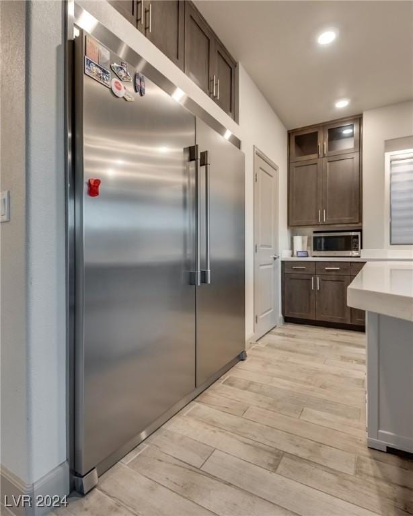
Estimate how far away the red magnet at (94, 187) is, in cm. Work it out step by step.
Endpoints: (94, 178), (94, 197)
Actual span: about 7.7 cm
Span in pixels = 197 - 178 = 19 px
Focal length: about 290 px
Distance from the camera = focal length * actual span / span in pixels = 290 * 7.7 / 19 = 117.5 cm
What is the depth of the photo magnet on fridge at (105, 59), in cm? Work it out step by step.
Endpoints: (104, 47), (104, 67)
Actual span: about 8.8 cm
Span in pixels = 67 - 47 = 20 px
Distance from the camera = focal length * actual span / span in pixels = 290 * 8.8 / 20 = 127.6 cm
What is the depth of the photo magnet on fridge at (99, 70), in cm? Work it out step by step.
Endpoints: (85, 56), (110, 87)
Actual span: about 16.6 cm
Span in pixels = sqrt((110 - 85)^2 + (87 - 56)^2) = 40 px
Distance from the camera = focal length * actual span / span in pixels = 290 * 16.6 / 40 = 120.3 cm
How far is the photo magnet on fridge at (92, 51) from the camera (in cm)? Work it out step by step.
Endpoints: (86, 36), (97, 63)
Actual span: about 12.0 cm
Span in pixels = sqrt((97 - 86)^2 + (63 - 36)^2) = 29 px
Distance from the camera = focal length * actual span / span in pixels = 290 * 12.0 / 29 = 120.0 cm
